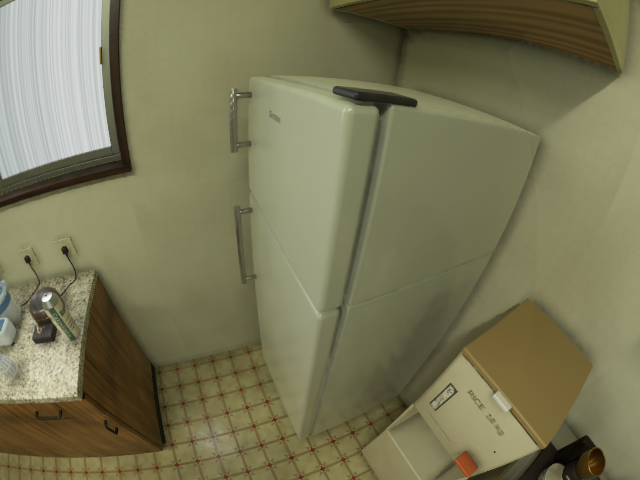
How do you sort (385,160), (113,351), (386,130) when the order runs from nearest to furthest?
(386,130) → (385,160) → (113,351)

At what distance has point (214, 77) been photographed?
72.1 cm

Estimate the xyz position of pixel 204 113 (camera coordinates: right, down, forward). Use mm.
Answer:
(-372, -407, 776)

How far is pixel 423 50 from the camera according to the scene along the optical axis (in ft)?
2.675

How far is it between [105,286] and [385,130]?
121.8 cm

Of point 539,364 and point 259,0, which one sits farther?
point 259,0

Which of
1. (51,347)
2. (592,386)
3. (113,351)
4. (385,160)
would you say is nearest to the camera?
(385,160)

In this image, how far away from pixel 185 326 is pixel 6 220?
3.300 feet

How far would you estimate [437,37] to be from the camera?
2.422 ft

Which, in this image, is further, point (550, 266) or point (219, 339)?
point (219, 339)

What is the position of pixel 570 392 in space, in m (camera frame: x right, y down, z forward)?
(0.572, 0.348, 0.377)

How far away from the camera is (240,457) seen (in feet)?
3.347

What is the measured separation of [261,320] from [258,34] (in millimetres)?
1130

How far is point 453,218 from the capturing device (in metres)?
0.515

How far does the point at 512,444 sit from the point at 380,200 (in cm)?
57.9

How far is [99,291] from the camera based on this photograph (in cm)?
86.0

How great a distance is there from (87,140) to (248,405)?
142.5 centimetres

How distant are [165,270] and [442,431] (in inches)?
45.32

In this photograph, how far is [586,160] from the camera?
17.18 inches

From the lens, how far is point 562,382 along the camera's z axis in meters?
0.402

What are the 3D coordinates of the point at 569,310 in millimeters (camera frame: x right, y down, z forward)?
(694, 196, 532)

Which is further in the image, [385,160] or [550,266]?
[550,266]

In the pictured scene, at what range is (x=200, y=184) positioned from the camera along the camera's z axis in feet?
2.988
